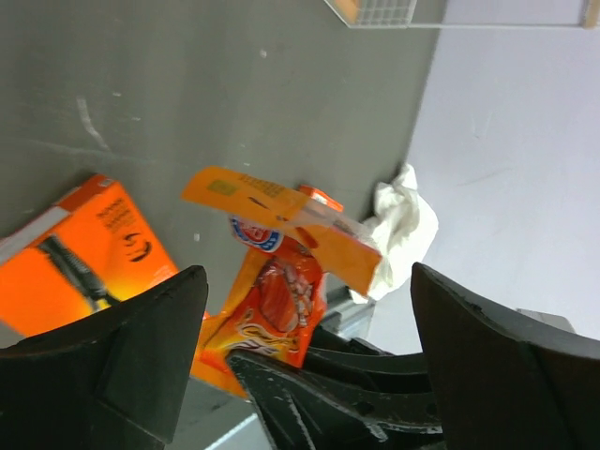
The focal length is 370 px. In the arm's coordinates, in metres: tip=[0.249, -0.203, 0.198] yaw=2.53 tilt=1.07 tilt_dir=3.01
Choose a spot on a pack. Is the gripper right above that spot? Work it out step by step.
Pack: pixel (277, 300)
Going straight down, the gripper lands at: (291, 267)
Offset right in the image ≈ 0.000 m
Offset up in the image ≈ -0.021 m
Image right, in the arm's axes = (cos(yaw), sin(yaw)) = (cos(2.53), sin(2.53)) = (-0.819, 0.574)
Image up, in the arm's axes = (-sin(yaw), cos(yaw)) = (-0.574, -0.819)
Move = offset right · image right + offset up · image up = 0.000 · (-0.819, 0.574) + (-0.021) · (-0.574, -0.819) = (0.012, 0.017) m
Goal = tip + move = (0.249, -0.203) + (0.012, 0.017) = (0.261, -0.186) m
Length of the move = √(0.012² + 0.017²) = 0.021 m
Lined up (within 0.02 m)? 0.021 ≥ 0.02, so no
